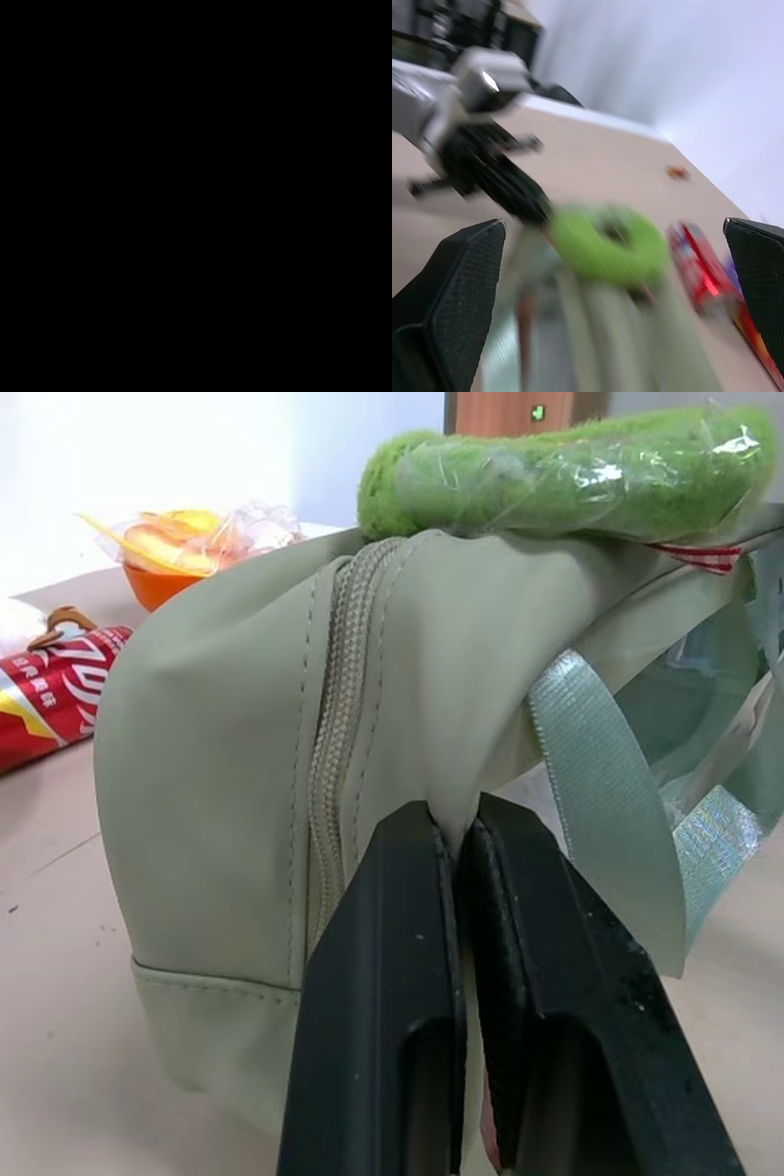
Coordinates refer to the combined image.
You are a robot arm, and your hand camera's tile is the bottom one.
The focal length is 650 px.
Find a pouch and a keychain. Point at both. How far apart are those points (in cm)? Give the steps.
Pouch: at (229, 719), depth ≈ 11.3 cm
Keychain: at (572, 466), depth ≈ 11.0 cm
Difference in the image plane ≈ 7.3 cm
Depth difference = 11.3 - 11.0 = 0.3 cm
Total distance = sqrt(difference in the image plane^2 + depth difference^2) = sqrt(7.3^2 + 0.3^2) = 7.3 cm
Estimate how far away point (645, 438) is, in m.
0.11
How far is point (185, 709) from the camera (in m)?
0.11
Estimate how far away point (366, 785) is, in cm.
10.8
